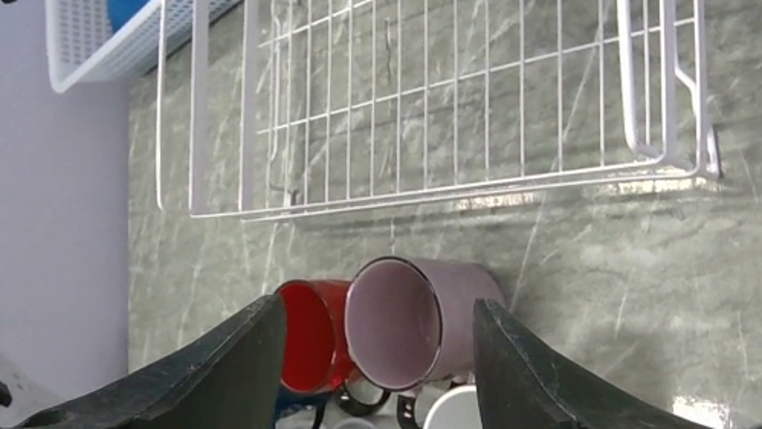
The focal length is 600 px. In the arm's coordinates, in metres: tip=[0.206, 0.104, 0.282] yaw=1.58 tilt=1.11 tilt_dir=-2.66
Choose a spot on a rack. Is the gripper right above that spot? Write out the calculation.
Rack: pixel (396, 90)
Spot straight below the gripper: (709, 286)
Gap right in the image ≈ -0.246 m
Gap up in the image ≈ 0.162 m
Image right, in the arm's axes = (cos(yaw), sin(yaw)) = (cos(1.58), sin(1.58)) = (-0.009, 1.000)
Image up, in the arm's axes = (-sin(yaw), cos(yaw)) = (-1.000, -0.009)
Move = gap right × image right + gap up × image up = -0.246 × (-0.009, 1.000) + 0.162 × (-1.000, -0.009) = (-0.160, -0.247) m
Target = tip + move = (0.206, 0.104) + (-0.160, -0.247) = (0.046, -0.143) m
Length of the move = √((-0.160)² + (-0.247)²) = 0.294 m
Lined up (within 0.02 m)? 0.294 ≥ 0.02, so no
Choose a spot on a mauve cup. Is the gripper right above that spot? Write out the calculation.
Mauve cup: pixel (410, 307)
Spot straight below the gripper: (709, 286)
Gap right in the image ≈ -0.201 m
Gap up in the image ≈ -0.021 m
Image right, in the arm's axes = (cos(yaw), sin(yaw)) = (cos(1.58), sin(1.58)) = (-0.009, 1.000)
Image up, in the arm's axes = (-sin(yaw), cos(yaw)) = (-1.000, -0.009)
Move = gap right × image right + gap up × image up = -0.201 × (-0.009, 1.000) + (-0.021) × (-1.000, -0.009) = (0.023, -0.201) m
Target = tip + move = (0.206, 0.104) + (0.023, -0.201) = (0.229, -0.097) m
Length of the move = √(0.023² + (-0.201)²) = 0.202 m
Lined up (within 0.02 m)? 0.202 ≥ 0.02, so no
